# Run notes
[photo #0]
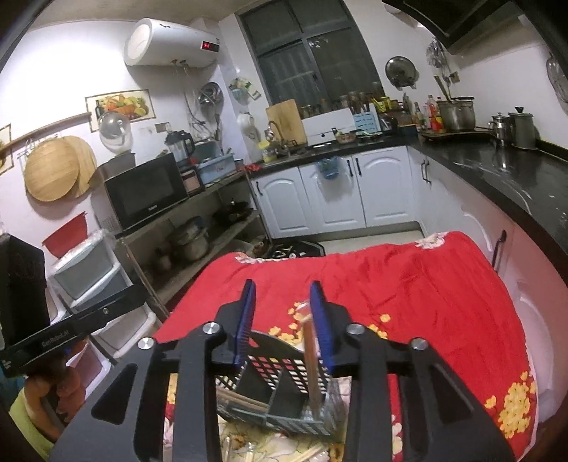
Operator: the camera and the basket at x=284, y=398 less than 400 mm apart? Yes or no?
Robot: yes
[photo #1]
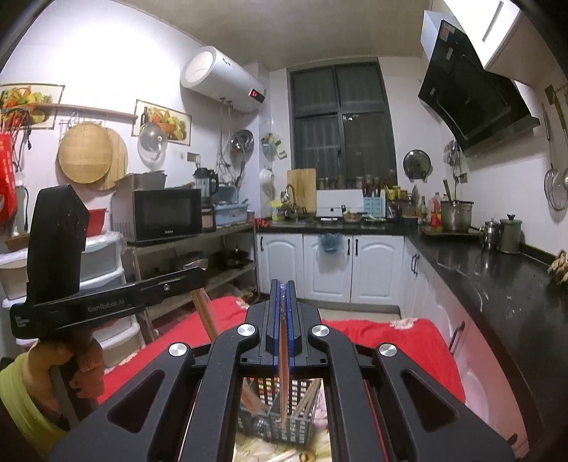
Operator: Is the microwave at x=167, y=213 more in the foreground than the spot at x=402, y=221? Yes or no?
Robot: yes
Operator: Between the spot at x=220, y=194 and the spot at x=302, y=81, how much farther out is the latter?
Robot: 513 mm
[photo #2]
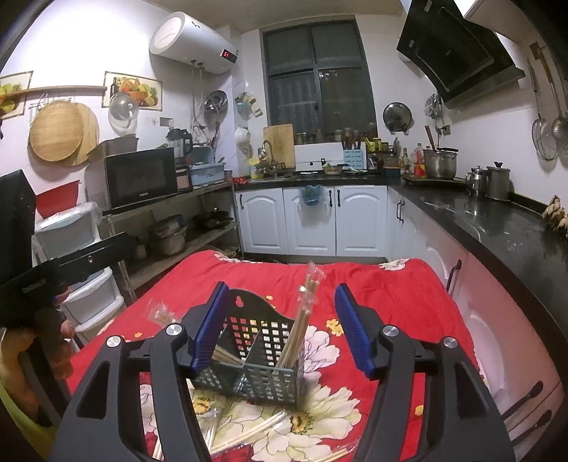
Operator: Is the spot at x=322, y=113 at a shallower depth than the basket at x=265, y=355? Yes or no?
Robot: no
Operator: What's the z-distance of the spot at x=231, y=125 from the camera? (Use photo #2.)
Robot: 1959 mm
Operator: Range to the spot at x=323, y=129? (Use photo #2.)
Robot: 2101 mm
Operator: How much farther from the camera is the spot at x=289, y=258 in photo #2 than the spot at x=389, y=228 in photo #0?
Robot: 367 mm
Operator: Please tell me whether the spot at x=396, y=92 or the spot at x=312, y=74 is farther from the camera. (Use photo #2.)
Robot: the spot at x=312, y=74
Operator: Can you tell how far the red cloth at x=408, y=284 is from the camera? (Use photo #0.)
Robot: 373 mm
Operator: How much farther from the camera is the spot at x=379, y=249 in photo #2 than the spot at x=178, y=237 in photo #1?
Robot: 571 mm
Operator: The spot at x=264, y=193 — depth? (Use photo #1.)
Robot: 2297 mm
